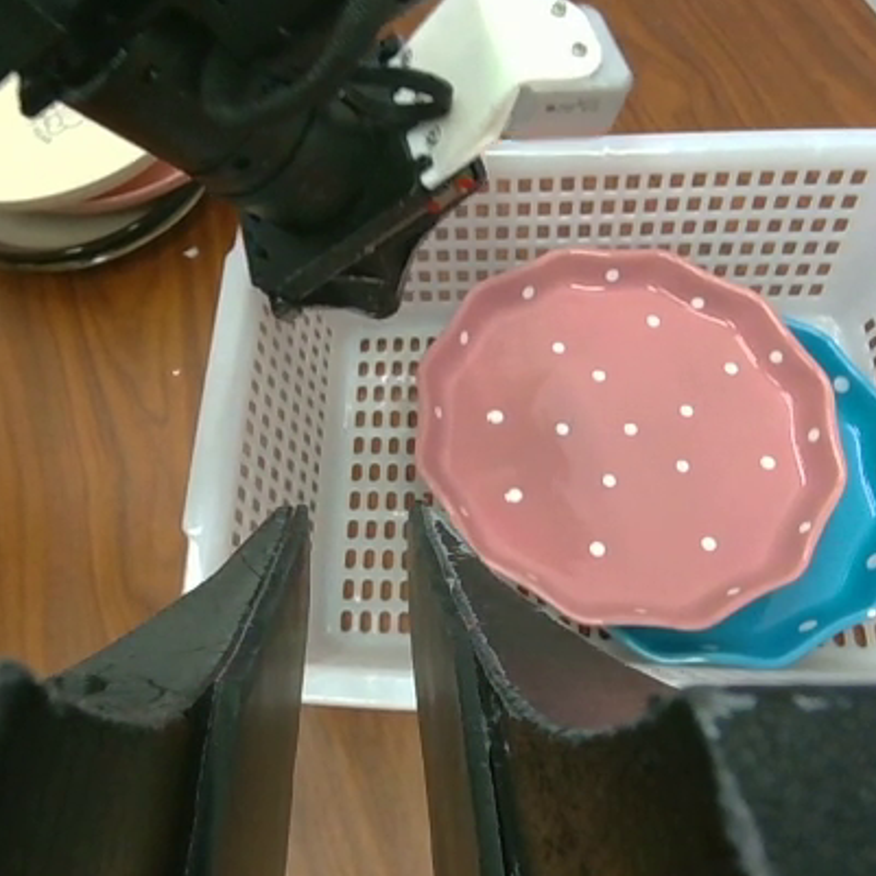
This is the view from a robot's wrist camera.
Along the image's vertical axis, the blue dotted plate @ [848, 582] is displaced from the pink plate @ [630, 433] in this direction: down.
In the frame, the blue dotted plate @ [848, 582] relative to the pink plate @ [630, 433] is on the right.
